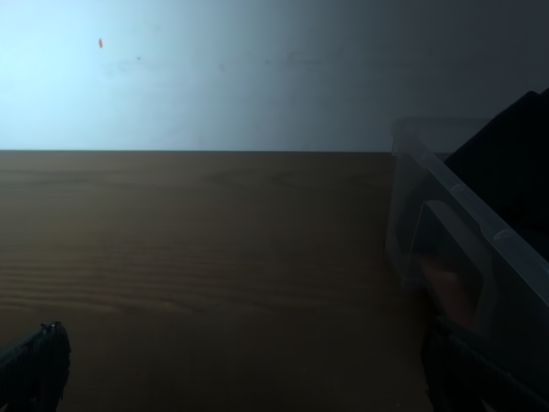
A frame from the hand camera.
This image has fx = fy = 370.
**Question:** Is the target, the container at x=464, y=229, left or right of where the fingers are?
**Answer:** Right

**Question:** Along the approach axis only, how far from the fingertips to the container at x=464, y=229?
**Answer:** 13.0 cm

